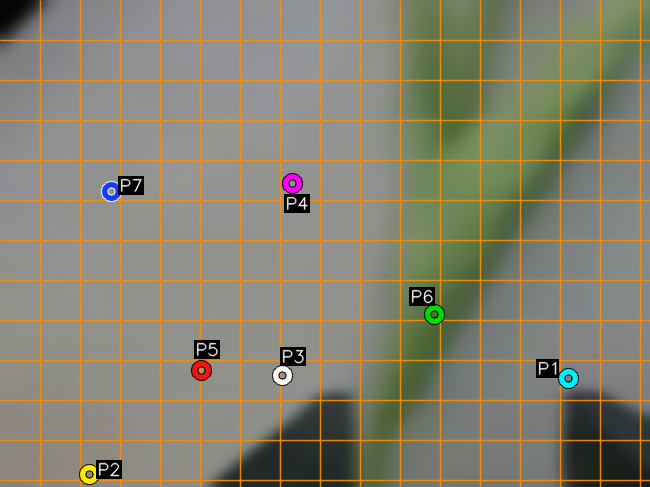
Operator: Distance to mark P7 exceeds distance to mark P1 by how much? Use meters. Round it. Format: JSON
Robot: {"answer_m": 0.03}
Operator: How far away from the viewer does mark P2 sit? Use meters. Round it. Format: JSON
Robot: {"answer_m": 0.18}
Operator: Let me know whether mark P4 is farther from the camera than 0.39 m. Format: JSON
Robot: {"answer": false}
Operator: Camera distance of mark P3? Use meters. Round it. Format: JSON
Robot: {"answer_m": 0.17}
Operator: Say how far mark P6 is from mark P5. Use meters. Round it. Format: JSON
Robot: {"answer_m": 0.05}
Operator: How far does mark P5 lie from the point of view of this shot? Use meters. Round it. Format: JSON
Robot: {"answer_m": 0.18}
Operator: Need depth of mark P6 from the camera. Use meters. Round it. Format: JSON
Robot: {"answer_m": 0.16}
